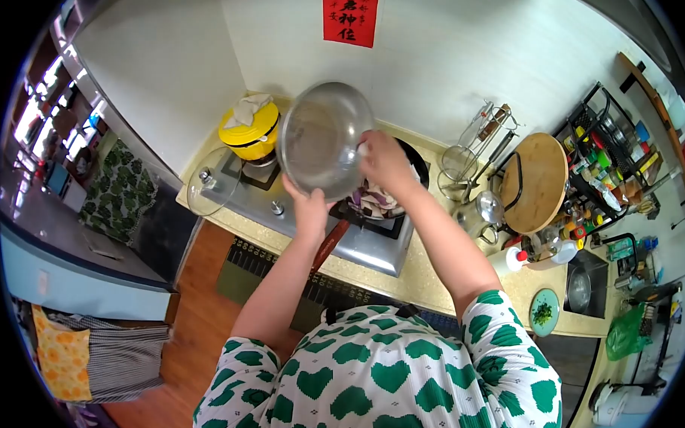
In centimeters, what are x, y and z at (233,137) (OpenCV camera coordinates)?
(-33.6, -22.9, 62.8)

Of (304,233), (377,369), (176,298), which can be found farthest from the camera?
(176,298)

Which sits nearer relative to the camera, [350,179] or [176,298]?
[350,179]

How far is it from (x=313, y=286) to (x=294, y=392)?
1.310 metres

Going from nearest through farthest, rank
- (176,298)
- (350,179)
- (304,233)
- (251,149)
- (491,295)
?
1. (491,295)
2. (304,233)
3. (350,179)
4. (251,149)
5. (176,298)

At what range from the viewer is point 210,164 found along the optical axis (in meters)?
0.801

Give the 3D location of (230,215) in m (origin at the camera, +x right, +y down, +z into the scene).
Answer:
(-0.391, 0.006, 0.746)

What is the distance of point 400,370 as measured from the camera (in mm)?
224

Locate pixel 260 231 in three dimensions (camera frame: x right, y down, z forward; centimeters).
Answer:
(-26.9, 5.8, 73.4)

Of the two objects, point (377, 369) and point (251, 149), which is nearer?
point (377, 369)

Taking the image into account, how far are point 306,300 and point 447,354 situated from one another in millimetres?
1353

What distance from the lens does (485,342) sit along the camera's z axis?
0.756ft

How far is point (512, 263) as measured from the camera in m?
0.545

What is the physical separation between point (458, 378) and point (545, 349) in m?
2.008

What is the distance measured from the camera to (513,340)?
7.92 inches

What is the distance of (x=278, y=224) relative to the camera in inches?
29.82

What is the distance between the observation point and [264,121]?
660mm

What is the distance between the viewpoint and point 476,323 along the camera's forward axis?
0.273 metres

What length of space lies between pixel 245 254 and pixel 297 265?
4.297 ft

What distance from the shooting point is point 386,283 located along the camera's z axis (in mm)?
678

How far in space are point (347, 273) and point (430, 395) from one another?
51.7cm

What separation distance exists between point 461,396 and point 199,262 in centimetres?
181.3

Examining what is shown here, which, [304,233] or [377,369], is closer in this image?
[377,369]
